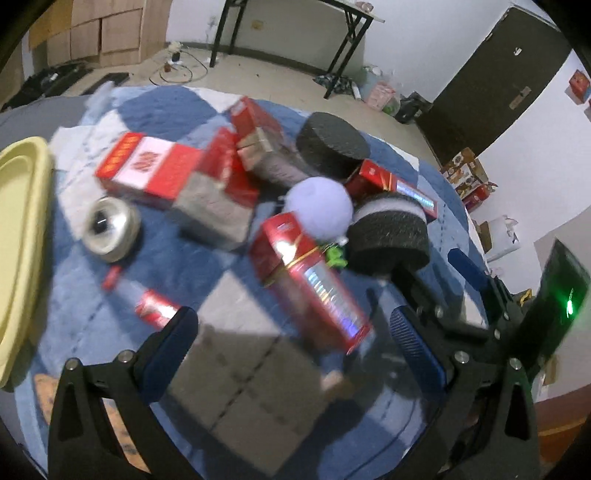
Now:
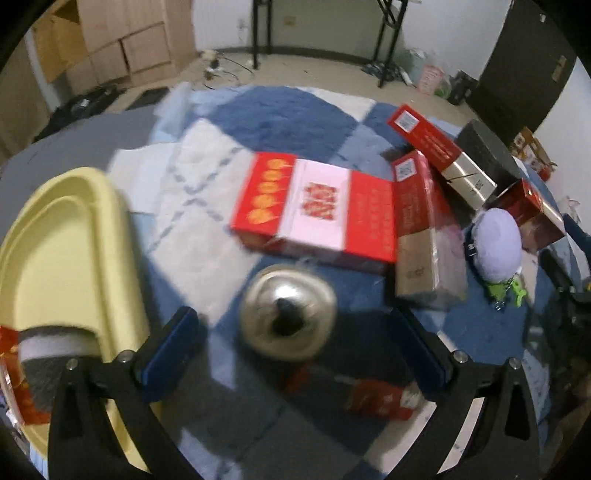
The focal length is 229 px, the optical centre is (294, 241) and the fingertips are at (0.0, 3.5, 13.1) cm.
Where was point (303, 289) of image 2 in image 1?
[111, 208]
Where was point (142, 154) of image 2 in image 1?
[71, 132]
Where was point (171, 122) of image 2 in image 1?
[95, 110]
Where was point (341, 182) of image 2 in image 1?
[164, 150]
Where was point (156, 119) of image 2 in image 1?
[87, 108]
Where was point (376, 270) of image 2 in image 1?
[170, 208]
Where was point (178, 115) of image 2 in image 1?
[100, 106]
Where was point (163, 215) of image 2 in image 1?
[71, 172]
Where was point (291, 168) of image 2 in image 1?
[138, 142]
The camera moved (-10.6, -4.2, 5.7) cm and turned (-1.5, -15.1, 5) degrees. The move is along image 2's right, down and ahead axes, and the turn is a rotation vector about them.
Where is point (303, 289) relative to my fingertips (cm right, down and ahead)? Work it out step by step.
In image 1: (111, 208)
Lens distortion: too large to triangulate
Estimated depth ≈ 11.2 cm
Right of the camera = (x - centre x) × depth / focal length = (303 - 294) × 11.2 / 229 = 0.4 cm
Down from the camera = (y - centre y) × depth / focal length = (289 - 241) × 11.2 / 229 = 2.3 cm
Offset = (right, down, depth) - fingertips = (0.4, 2.3, 11.2) - (0.0, 3.5, 13.1) = (0.4, -1.2, -1.9) cm
Would closing now pinch that exact spot? maybe
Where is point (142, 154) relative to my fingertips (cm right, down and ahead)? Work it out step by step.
In image 1: (71, 132)
Lens distortion: too large to triangulate
Estimated depth ≈ 17.2 cm
Right of the camera ≈ -14.6 cm
Down from the camera ≈ -8.3 cm
Offset = (right, down, depth) - fingertips = (-14.6, -8.3, 17.2) - (0.0, 3.5, 13.1) = (-14.6, -11.8, 4.1) cm
Would closing now pinch that exact spot? no
